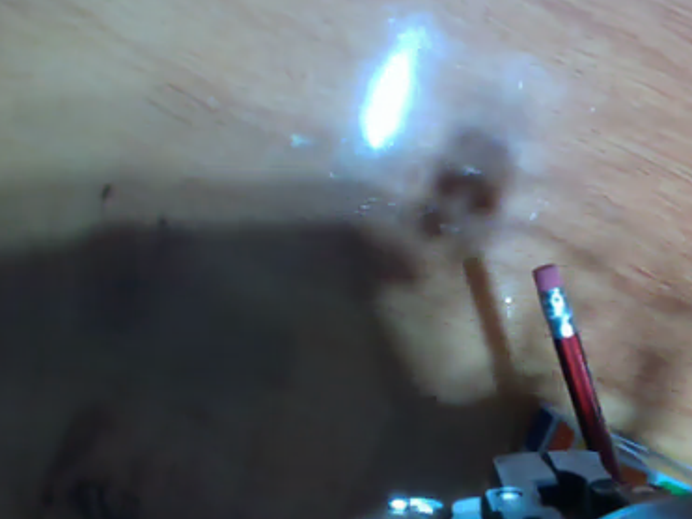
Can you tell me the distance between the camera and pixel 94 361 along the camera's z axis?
11.06 inches

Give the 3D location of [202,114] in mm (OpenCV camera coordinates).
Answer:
(-46, -46, 274)

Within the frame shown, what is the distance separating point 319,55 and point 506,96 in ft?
0.206

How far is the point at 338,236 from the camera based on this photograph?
0.924ft

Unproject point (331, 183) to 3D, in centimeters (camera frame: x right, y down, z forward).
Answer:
(-0.5, -2.5, 28.0)

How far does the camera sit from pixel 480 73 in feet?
0.915

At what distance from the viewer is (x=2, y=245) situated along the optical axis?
0.901 ft

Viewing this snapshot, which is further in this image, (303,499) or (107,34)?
(303,499)

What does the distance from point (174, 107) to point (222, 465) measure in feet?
0.392

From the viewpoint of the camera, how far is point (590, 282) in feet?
0.949

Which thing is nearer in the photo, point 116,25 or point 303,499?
point 116,25

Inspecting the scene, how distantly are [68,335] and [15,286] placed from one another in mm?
22

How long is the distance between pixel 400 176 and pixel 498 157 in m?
0.034

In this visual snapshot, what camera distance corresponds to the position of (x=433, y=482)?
293 mm

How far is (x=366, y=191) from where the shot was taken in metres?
0.281

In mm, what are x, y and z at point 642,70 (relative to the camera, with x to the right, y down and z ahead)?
(100, -64, 282)

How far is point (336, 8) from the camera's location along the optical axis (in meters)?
0.274

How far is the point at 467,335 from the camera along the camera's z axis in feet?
0.946

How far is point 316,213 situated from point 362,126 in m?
0.033

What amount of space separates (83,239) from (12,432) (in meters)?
0.067
